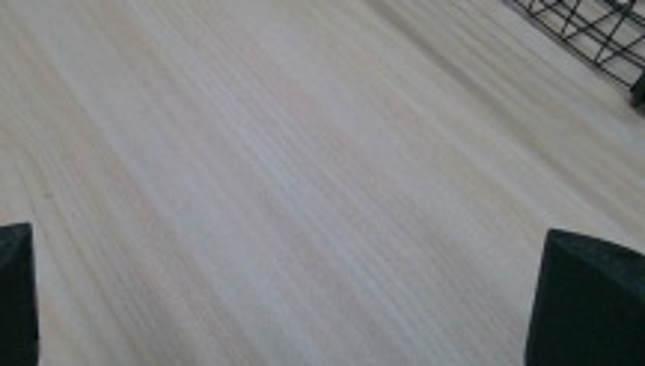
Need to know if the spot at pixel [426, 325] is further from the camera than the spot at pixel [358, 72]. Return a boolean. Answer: False
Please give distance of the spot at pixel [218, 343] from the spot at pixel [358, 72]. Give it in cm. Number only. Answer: 9.5
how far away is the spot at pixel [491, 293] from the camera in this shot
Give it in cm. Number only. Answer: 16.5
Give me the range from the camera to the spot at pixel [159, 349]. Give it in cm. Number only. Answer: 14.6
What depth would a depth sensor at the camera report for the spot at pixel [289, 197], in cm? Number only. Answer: 17.4
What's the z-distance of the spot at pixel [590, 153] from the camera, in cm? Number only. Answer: 19.4
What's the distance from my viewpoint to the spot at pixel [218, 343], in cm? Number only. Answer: 14.8
